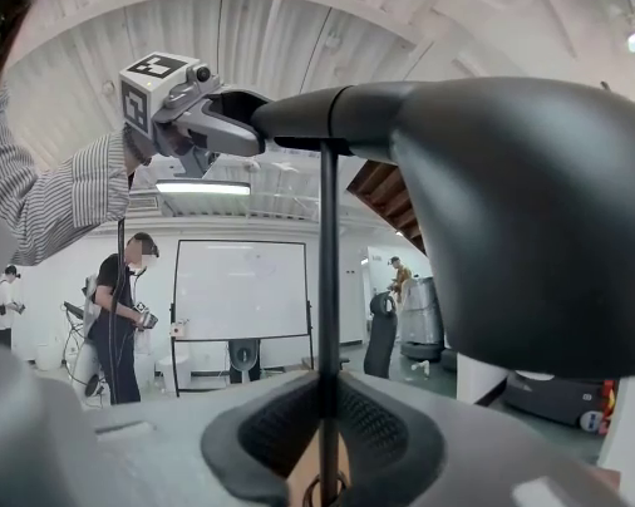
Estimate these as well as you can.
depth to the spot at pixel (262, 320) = 1.60 m.
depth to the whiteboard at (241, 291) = 1.63 m.
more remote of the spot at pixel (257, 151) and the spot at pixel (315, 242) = The spot at pixel (315, 242).
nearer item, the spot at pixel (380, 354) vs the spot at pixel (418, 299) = The spot at pixel (380, 354).
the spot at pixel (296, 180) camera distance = 2.80 m.
